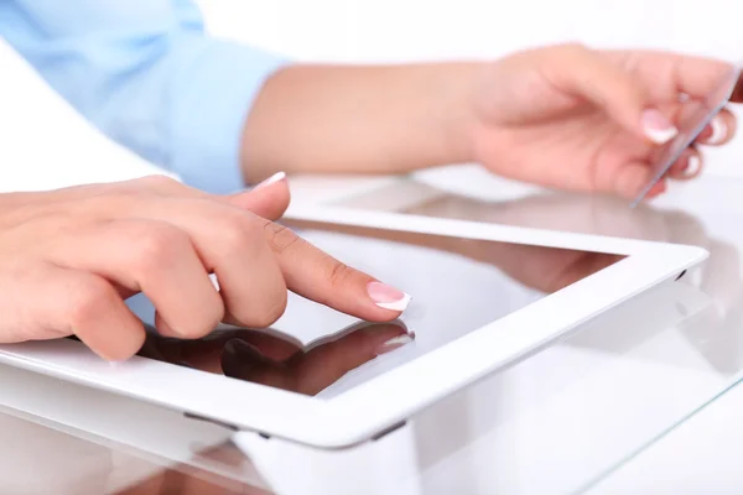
**Camera-to-blue sleeve cuff at column 213, row 109 range in cm? Round it. Format: JSON**
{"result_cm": 94}

